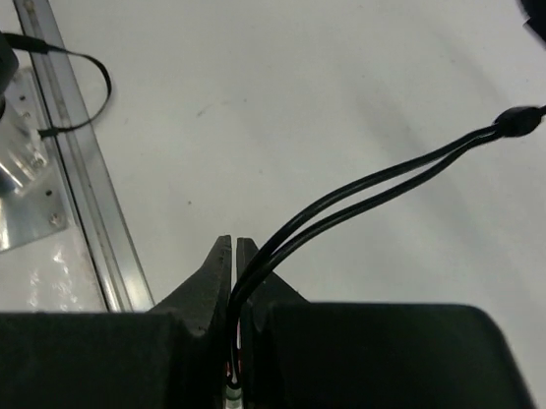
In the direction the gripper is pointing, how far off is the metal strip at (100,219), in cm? Approximately 13.9 cm
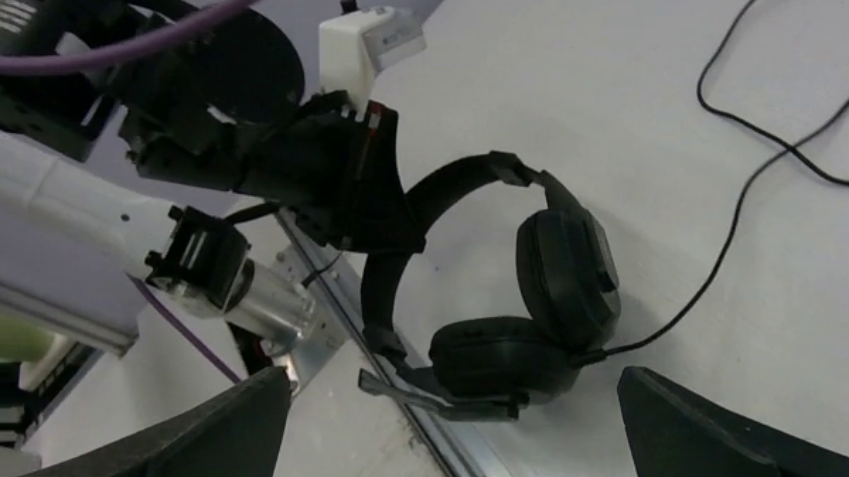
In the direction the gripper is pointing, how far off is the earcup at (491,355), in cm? Approximately 9.7 cm
